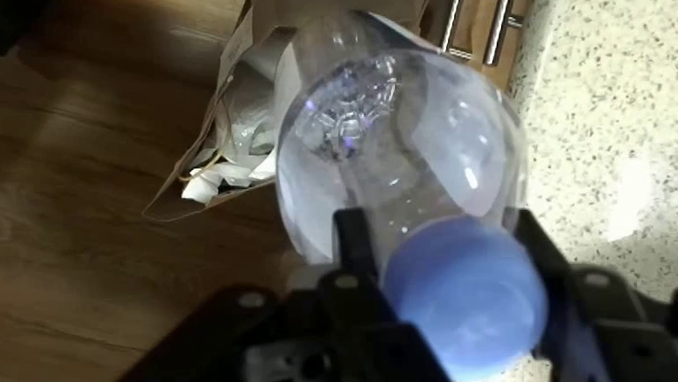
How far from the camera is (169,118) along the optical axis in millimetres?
1189

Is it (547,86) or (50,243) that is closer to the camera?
(547,86)

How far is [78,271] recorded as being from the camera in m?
1.169

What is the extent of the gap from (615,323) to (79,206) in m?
1.178

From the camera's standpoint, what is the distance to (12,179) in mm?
1145

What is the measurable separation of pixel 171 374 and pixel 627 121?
389 millimetres

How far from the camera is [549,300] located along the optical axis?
0.141 meters

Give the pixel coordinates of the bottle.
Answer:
(400, 130)

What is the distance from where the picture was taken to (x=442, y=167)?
0.175 metres

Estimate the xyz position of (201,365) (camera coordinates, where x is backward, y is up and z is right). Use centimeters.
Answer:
(-10.2, -2.8, -2.2)

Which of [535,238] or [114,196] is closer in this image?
[535,238]

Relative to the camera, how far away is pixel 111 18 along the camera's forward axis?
116.5 centimetres

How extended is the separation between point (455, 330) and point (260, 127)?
675 mm

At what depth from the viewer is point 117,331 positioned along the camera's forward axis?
3.883 ft

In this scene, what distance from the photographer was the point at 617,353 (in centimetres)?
9.7

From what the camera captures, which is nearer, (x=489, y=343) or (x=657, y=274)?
(x=489, y=343)

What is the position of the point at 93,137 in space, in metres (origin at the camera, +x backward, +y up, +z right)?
(-1.166, 0.096, -0.446)

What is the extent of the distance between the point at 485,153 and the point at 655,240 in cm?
30.0
